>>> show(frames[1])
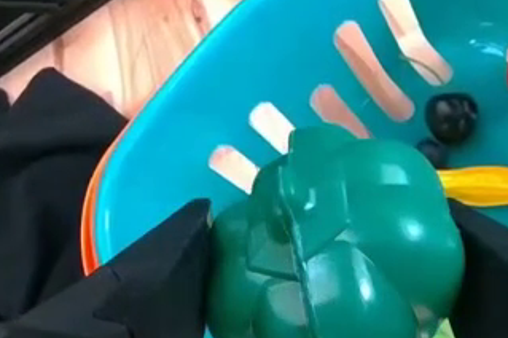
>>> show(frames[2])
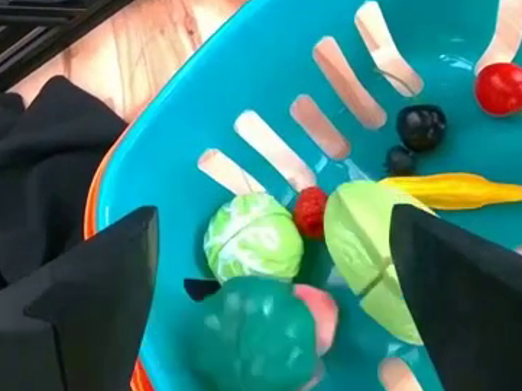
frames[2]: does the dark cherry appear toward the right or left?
right

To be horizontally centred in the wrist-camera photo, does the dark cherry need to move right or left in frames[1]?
left

